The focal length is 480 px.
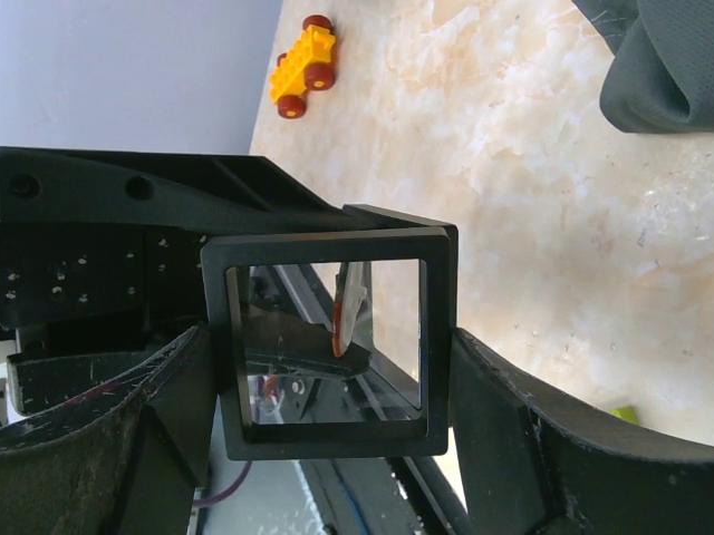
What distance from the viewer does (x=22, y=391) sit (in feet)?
0.514

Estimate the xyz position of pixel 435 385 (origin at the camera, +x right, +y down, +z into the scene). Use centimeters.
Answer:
(2.3, 3.4, 14.0)

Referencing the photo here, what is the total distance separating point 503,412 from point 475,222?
0.201 meters

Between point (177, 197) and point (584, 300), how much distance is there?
6.96 inches

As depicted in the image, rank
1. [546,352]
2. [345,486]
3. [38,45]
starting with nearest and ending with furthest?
1. [546,352]
2. [345,486]
3. [38,45]

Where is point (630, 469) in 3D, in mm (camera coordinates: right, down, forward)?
(29, 22, 51)

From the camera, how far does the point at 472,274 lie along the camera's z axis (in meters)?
0.281

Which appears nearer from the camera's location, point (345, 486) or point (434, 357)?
point (434, 357)

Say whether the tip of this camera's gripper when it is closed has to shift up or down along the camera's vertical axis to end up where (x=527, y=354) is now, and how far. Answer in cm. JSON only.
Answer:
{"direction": "down", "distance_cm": 2.3}

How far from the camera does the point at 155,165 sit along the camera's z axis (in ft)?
0.572

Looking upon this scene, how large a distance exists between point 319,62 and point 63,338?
337 millimetres

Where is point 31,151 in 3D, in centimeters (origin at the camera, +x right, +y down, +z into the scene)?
(-9.9, -3.6, 14.4)

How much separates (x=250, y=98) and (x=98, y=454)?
667 mm

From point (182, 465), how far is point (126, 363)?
82 mm

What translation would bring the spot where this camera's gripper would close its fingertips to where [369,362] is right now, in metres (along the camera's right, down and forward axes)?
(0.012, 0.011, 0.016)

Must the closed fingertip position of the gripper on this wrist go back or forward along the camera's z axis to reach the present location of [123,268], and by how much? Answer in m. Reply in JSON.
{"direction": "forward", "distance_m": 0.032}

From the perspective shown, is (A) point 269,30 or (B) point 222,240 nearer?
(B) point 222,240

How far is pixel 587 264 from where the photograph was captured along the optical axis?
0.717 feet

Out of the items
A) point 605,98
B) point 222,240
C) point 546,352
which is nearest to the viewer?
point 222,240

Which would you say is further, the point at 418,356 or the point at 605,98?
the point at 605,98

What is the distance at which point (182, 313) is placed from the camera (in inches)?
8.00

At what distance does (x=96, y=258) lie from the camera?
0.174 meters

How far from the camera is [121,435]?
0.242 ft

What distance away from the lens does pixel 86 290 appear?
174mm

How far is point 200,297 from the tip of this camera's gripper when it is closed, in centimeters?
8.4

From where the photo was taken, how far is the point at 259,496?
535 millimetres

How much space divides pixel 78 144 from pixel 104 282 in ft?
1.746
